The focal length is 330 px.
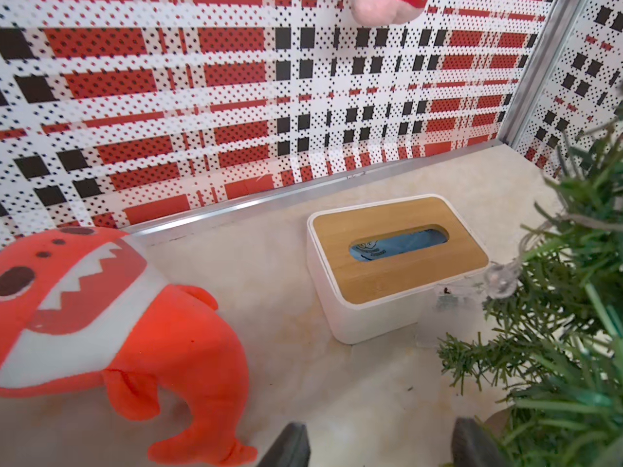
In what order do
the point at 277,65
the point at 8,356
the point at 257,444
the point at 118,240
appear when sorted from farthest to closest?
the point at 277,65
the point at 118,240
the point at 257,444
the point at 8,356

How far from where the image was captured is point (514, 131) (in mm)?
657

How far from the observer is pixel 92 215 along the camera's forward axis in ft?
1.430

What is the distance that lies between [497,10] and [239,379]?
0.608 m

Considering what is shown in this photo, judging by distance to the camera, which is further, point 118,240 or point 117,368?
point 118,240

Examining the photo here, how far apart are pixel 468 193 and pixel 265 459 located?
51.7cm

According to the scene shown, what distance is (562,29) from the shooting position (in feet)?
1.732

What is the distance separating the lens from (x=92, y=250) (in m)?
0.274

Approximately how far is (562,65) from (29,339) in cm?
80.4

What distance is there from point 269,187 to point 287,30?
19.6cm

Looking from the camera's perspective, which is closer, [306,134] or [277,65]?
[277,65]

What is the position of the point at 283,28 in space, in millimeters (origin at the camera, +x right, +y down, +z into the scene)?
(-26, -214, 395)

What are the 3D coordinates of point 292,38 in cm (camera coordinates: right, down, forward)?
(-1.6, -21.1, 40.5)

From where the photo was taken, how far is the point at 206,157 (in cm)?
45.7

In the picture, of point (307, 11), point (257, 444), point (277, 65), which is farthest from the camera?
point (277, 65)

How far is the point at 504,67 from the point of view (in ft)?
1.878

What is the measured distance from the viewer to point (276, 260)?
394 millimetres

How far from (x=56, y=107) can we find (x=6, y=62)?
1.60 inches

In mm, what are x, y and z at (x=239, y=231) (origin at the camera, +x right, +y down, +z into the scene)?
(-81, -1, 424)

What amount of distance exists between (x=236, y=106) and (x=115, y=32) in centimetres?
12.4

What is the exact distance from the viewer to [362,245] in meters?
0.333

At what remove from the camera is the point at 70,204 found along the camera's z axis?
0.420m

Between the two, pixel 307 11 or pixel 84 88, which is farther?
pixel 307 11
